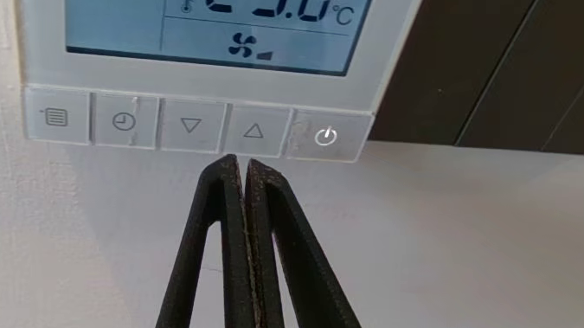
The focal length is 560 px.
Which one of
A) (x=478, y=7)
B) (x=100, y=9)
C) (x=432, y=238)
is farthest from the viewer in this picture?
(x=432, y=238)

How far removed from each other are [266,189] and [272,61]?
33 millimetres

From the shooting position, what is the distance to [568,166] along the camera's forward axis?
0.627 feet

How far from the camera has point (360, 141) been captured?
0.486 feet

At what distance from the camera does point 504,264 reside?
216mm

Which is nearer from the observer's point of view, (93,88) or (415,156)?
(93,88)

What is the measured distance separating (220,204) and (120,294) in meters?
0.097

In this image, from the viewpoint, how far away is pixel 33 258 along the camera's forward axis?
17.3 centimetres

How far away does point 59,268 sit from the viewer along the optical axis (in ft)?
0.584

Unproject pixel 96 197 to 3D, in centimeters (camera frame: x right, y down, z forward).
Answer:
(-5.9, 1.0, 16.4)

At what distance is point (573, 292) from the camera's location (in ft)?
0.771

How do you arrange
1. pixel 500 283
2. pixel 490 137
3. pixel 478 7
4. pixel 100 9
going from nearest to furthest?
pixel 100 9, pixel 478 7, pixel 490 137, pixel 500 283

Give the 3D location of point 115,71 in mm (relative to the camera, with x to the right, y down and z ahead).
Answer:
(-40, -21, 123)

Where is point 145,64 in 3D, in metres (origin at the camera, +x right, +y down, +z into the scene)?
(-0.033, -0.022, 0.124)

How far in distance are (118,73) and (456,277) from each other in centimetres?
14.8

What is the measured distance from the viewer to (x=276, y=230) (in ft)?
0.372

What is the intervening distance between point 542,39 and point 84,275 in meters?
0.151

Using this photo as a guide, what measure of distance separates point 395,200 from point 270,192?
0.082 metres

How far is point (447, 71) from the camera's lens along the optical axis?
150 millimetres

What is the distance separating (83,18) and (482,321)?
194 mm

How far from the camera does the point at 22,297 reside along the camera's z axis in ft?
0.600

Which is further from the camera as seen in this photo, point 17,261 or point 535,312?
point 535,312
